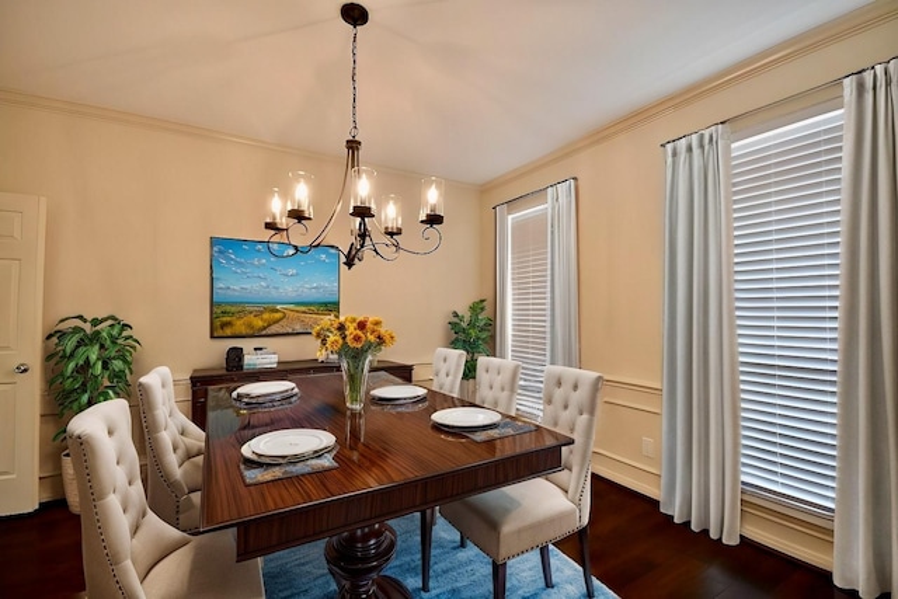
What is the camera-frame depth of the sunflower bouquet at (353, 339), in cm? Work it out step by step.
Edges: (314, 337), (394, 334)
True span parallel to the image plane ≈ 36.6 cm
Span in the image = √((394 − 314)² + (337 − 334)²) = 80 px
Focal length ≈ 410 px
Depth = focal length × true span / span in the image = 410 × 36.6 / 80 = 187.6 cm
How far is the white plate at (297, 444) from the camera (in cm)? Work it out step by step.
Edges: (249, 446), (336, 439)
True span parallel to the image plane ≈ 31.1 cm
Span in the image = √((336 − 249)² + (446 − 439)²) = 87 px
Depth = focal length × true span / span in the image = 410 × 31.1 / 87 = 146.6 cm
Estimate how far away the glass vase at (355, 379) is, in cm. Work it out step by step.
Edges: (352, 355), (359, 411)
True span parallel to the image plane ≈ 26.4 cm
Span in the image = √((359 − 352)² + (411 − 355)²) = 56 px
Depth = focal length × true span / span in the image = 410 × 26.4 / 56 = 193.3 cm
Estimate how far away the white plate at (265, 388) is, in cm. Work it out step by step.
Edges: (232, 392), (296, 387)
True span parallel to the image plane ≈ 36.5 cm
Span in the image = √((296 − 232)² + (392 − 387)²) = 64 px
Depth = focal length × true span / span in the image = 410 × 36.5 / 64 = 233.8 cm
